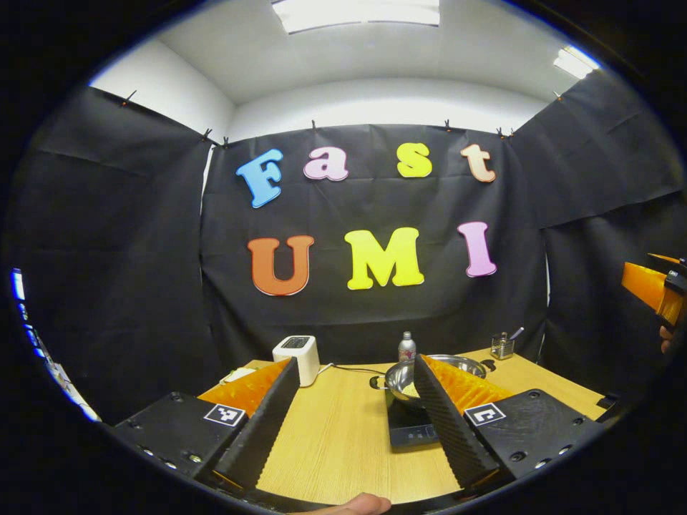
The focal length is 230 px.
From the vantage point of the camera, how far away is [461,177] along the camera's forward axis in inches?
40.61

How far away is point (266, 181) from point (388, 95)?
1.205 m

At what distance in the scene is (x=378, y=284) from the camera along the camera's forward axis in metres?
0.992

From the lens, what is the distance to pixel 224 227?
1.040 metres

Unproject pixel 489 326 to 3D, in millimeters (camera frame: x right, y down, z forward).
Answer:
(664, 359, 848)

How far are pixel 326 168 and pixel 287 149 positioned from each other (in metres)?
0.284

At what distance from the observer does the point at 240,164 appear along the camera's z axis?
110.4 cm

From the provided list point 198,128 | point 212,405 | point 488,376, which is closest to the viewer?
point 212,405

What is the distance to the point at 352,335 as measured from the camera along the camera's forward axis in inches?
37.21

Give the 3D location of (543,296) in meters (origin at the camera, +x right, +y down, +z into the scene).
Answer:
(0.980, 0.215, 0.794)

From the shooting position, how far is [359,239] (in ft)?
3.391

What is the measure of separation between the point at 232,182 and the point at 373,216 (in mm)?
793

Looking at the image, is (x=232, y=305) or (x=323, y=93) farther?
(x=323, y=93)

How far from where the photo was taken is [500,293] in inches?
34.16

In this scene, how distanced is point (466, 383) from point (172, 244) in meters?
1.181

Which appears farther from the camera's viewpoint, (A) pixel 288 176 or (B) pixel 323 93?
(B) pixel 323 93

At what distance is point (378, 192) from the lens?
107.0 cm

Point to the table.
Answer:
[335,443]
